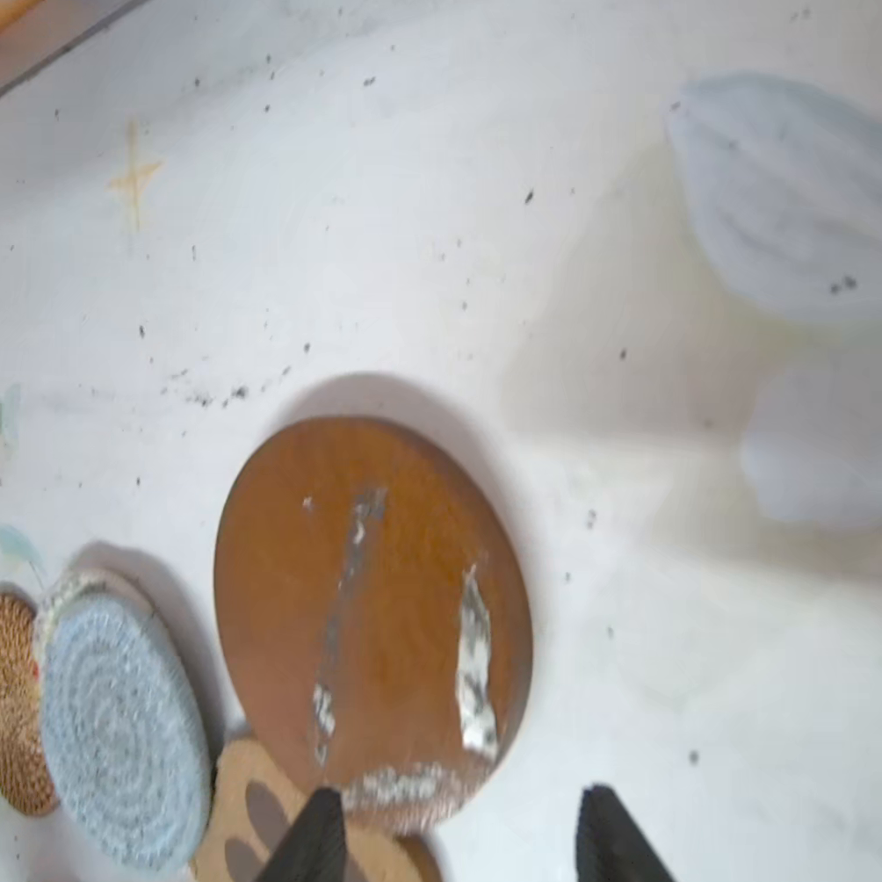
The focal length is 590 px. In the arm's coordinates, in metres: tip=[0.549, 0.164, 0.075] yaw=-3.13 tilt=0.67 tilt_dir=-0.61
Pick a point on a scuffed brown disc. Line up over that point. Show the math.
Scuffed brown disc: at (367, 564)
Where the gripper would land: (577, 690)
Gap right in the image ~ -0.055 m
Gap up in the image ~ 0.025 m
Image right, in the arm's axes = (cos(yaw), sin(yaw)) = (cos(-3.13), sin(-3.13)) = (-1.000, -0.012)
Image up, in the arm's axes = (-sin(yaw), cos(yaw)) = (0.012, -1.000)
Move = gap right * image right + gap up * image up = -0.055 * (-1.000, -0.012) + 0.025 * (0.012, -1.000) = (0.055, -0.024) m
Target = tip + move = (0.549, 0.164) + (0.055, -0.024) = (0.604, 0.140) m
Length of the move = sqrt(0.055**2 + (-0.024)**2) = 0.060 m
Lined up already (within 0.02 m)? 0.060 >= 0.02, so no
